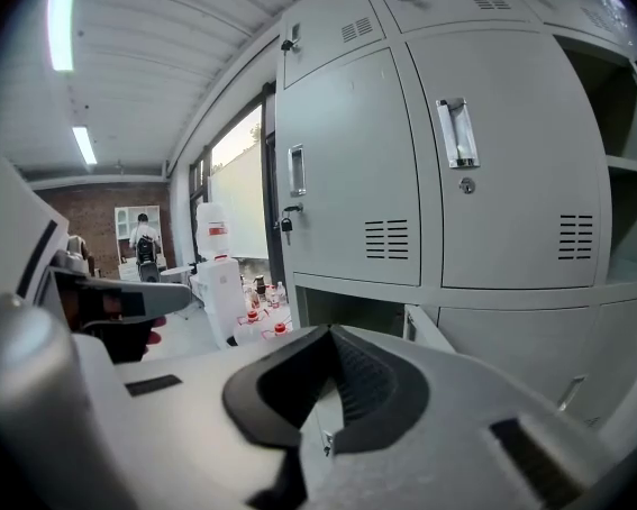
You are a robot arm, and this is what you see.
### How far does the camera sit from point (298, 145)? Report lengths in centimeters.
Roughly 31.1 cm from the viewpoint.

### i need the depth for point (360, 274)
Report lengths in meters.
0.288 m from the camera.

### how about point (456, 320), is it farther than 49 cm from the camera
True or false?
False.

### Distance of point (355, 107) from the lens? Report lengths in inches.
Its depth is about 8.9 in.

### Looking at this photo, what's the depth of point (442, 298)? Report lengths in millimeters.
Somewhere near 212 mm.

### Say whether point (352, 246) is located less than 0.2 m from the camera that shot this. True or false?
False.

